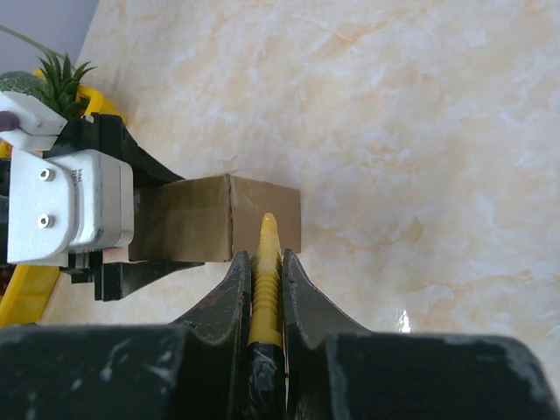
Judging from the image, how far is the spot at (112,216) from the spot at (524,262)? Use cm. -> It comes to 25.3 cm.
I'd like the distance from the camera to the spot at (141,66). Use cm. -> I'd estimate 53.3 cm.
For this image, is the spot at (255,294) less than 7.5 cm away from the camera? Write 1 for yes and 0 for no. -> 0
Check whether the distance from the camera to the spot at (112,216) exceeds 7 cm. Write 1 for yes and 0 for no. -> 1
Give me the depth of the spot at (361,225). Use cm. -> Depth: 29.4 cm.
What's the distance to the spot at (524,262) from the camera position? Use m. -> Roughly 0.229 m.
